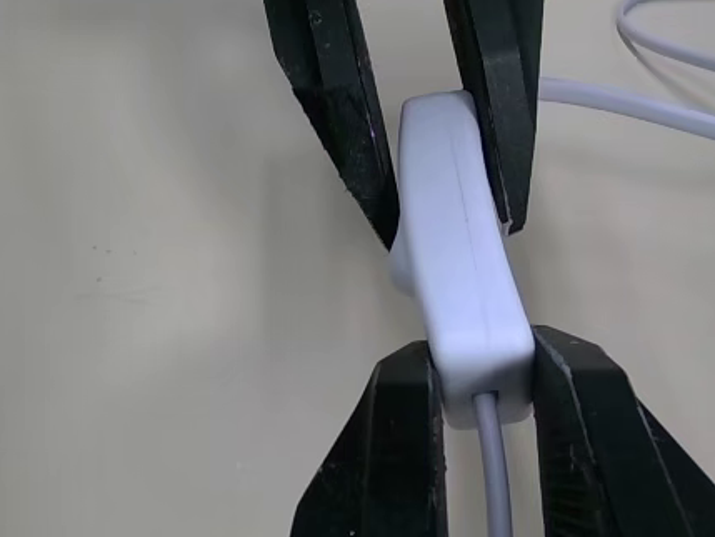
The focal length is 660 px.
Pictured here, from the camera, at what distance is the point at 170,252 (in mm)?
210

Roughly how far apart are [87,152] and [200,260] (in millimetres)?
64

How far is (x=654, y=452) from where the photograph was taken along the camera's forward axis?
0.065 meters

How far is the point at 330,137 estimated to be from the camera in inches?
4.77

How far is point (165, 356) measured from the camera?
0.619 ft

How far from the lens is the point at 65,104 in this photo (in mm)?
251

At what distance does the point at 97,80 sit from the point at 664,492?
25.2 cm

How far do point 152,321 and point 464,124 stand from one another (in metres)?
0.119

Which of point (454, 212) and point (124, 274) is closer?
point (454, 212)

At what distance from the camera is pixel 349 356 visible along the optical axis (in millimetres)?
188

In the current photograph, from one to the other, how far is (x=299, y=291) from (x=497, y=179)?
96 mm

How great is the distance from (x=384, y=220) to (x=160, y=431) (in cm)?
9.4

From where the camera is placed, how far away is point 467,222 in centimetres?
9.8

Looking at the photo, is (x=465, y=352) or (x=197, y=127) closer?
(x=465, y=352)

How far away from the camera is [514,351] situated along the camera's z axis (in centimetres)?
8.4

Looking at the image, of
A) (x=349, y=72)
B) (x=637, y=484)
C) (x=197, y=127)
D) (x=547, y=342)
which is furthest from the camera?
(x=197, y=127)

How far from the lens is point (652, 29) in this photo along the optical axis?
280mm

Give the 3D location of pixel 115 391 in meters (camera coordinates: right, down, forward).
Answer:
(-0.065, 0.033, 0.183)

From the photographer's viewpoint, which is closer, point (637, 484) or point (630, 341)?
point (637, 484)

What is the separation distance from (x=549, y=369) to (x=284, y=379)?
4.51 inches

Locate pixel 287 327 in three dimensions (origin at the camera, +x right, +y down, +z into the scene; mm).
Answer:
(-20, 17, 194)

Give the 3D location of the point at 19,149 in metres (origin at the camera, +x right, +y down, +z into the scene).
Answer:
(-0.116, -0.041, 0.237)

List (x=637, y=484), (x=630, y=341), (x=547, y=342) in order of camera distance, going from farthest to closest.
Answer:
(x=630, y=341) > (x=547, y=342) > (x=637, y=484)
